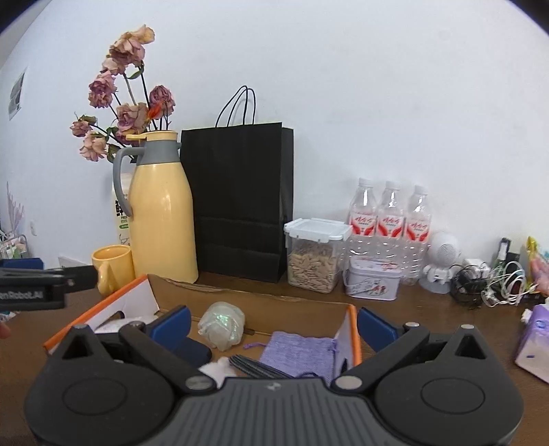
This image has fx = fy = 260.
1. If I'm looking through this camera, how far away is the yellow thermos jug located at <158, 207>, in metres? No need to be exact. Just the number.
0.42
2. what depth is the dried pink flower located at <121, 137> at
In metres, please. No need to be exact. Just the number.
0.44
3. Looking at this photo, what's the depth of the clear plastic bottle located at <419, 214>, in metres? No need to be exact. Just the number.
0.48
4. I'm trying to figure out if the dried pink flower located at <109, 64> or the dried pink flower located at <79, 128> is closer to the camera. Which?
dried pink flower located at <109, 64>
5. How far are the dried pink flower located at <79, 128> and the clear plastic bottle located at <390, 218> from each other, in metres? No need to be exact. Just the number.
0.82
